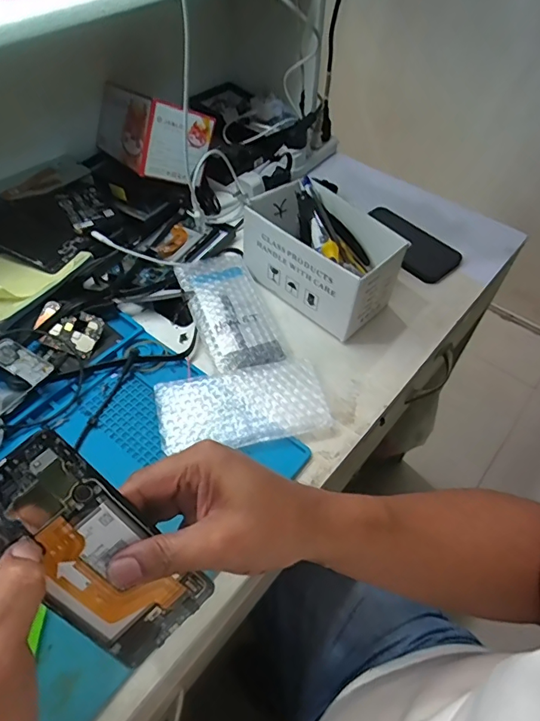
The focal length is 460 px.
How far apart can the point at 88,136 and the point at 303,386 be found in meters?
0.542

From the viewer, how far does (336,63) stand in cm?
169.9

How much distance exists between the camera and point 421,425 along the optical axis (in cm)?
101.6

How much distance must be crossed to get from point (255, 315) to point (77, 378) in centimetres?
20.7

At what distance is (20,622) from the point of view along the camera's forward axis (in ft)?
0.719

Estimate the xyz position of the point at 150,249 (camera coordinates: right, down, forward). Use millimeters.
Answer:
(-153, -143, 591)

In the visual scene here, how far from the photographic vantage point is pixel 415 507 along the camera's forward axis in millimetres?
337

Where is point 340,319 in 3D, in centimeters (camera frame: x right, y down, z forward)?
(7.9, -4.6, 51.9)

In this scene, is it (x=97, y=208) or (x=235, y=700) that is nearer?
(x=97, y=208)

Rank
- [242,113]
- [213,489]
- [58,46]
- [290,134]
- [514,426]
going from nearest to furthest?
[213,489] → [58,46] → [290,134] → [242,113] → [514,426]

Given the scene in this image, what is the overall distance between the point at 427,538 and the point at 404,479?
918mm

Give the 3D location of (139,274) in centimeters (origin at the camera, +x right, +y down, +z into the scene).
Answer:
(-16.5, -10.8, 58.0)

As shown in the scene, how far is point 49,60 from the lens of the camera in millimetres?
630

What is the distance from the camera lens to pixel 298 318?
563mm

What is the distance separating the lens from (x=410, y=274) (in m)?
0.608

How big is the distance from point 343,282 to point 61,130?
1.708 feet

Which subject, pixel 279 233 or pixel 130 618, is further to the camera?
pixel 279 233

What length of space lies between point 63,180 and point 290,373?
0.452m

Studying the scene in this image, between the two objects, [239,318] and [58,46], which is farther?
[58,46]

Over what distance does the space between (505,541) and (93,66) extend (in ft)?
2.505

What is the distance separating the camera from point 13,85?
2.086 ft

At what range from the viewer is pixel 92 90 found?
2.216 ft

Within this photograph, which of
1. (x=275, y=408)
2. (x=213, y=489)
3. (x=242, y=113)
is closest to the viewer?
(x=213, y=489)
